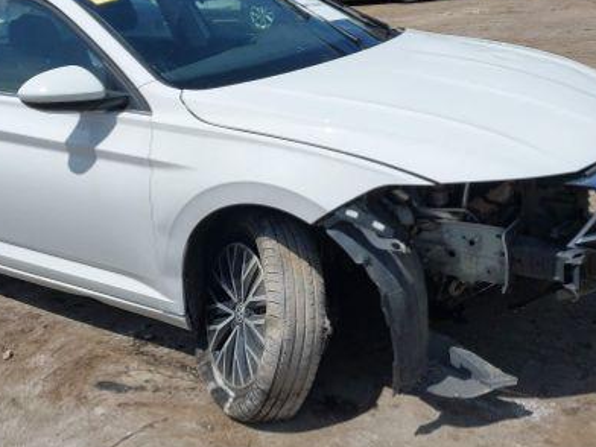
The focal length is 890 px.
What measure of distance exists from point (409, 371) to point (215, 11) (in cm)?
191

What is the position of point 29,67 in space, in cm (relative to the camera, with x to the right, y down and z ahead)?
(-118, -69, 383)

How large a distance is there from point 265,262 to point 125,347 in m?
1.22

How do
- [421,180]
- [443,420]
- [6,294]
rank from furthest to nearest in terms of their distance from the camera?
[6,294], [443,420], [421,180]

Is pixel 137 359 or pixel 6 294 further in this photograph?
pixel 6 294

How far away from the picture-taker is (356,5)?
1862 centimetres

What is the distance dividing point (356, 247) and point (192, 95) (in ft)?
2.97

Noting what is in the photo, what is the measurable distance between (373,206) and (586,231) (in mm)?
682

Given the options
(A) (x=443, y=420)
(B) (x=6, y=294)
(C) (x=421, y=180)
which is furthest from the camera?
(B) (x=6, y=294)

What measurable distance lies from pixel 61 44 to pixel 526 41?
8.87 metres

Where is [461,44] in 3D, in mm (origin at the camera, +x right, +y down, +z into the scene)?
(766, -840, 4186)

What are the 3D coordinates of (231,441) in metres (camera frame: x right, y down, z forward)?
(-0.24, 0.80, 3.31)

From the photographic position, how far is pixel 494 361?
373 cm

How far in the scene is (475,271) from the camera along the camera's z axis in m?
3.03

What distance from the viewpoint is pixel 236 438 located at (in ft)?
10.9

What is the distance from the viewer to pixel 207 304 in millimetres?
3533

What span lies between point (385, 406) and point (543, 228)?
918mm

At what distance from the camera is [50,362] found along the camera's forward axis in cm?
395

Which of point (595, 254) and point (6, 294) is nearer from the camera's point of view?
point (595, 254)

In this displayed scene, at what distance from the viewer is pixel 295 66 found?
3644 millimetres

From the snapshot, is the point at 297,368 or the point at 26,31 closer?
the point at 297,368

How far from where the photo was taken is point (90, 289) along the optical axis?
147 inches

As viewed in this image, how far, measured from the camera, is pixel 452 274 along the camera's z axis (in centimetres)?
308
